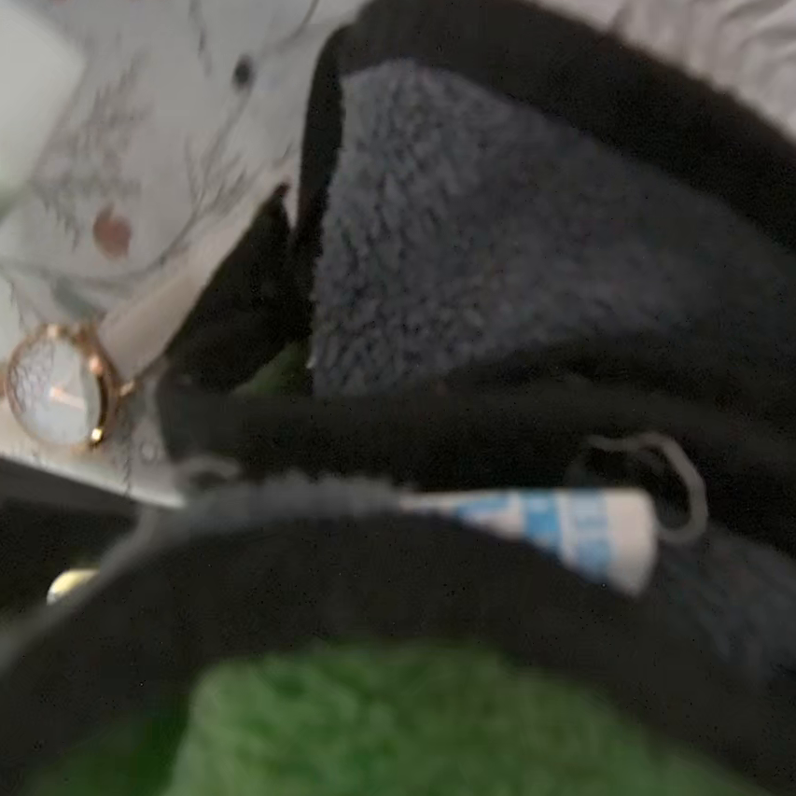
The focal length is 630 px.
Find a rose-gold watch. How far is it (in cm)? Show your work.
Location: (61, 392)
Endpoints: (29, 336), (102, 443)
Span in pixels = √((102 − 29)² + (443 − 336)²) = 130 px
Actual span ≈ 3.4 cm
Depth = focal length × actual span ÷ span in pixels = 630 × 3.4 ÷ 130 = 16.5 cm
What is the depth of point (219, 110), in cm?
14.5
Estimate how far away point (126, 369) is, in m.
0.17
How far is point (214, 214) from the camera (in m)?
0.15
